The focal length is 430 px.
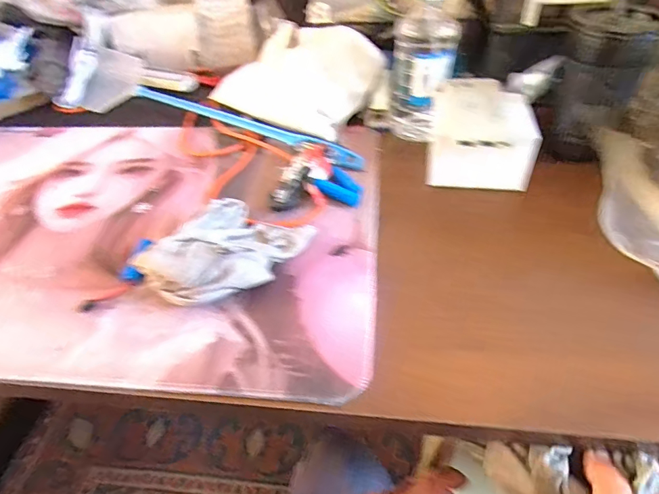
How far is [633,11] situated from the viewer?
0.422m

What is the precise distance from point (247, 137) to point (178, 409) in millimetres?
820

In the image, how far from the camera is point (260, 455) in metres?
1.037

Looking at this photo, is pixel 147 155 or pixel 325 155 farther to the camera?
pixel 147 155

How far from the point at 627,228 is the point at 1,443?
1.334 metres

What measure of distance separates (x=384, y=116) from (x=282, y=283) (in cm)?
31.5

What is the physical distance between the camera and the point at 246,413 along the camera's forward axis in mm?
1087

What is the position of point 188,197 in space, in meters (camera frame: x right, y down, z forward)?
(-0.166, -0.058, 0.503)

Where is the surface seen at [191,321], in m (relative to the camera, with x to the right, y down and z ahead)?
(-0.119, 0.064, 0.366)

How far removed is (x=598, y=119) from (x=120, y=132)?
631 mm

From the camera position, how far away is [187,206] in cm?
49.2

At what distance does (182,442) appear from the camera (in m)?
1.064

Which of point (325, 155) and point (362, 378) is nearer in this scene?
point (362, 378)

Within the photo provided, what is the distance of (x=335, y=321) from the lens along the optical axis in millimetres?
361

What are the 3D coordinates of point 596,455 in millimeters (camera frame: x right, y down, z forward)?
(187, 146, 298)

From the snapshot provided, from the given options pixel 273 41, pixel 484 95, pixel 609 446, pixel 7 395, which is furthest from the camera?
pixel 7 395

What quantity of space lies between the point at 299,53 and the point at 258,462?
912 millimetres

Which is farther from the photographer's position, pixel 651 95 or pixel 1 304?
pixel 651 95

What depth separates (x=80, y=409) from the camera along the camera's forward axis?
1.176m

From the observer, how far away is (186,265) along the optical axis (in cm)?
35.3

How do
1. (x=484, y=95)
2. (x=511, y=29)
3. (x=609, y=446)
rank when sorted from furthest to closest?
(x=511, y=29) → (x=484, y=95) → (x=609, y=446)

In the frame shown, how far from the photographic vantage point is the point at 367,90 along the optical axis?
1.926ft

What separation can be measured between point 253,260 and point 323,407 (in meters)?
0.143
